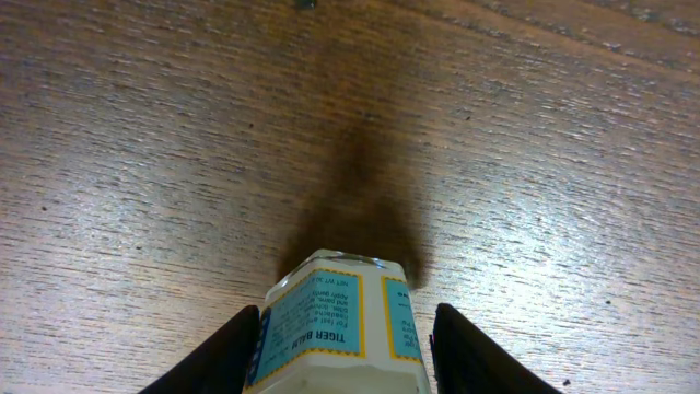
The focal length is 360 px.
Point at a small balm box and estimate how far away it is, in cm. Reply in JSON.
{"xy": [334, 327], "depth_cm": 6.9}
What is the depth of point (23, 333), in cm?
11.0
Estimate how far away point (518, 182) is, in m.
0.08
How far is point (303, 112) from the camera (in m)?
0.07
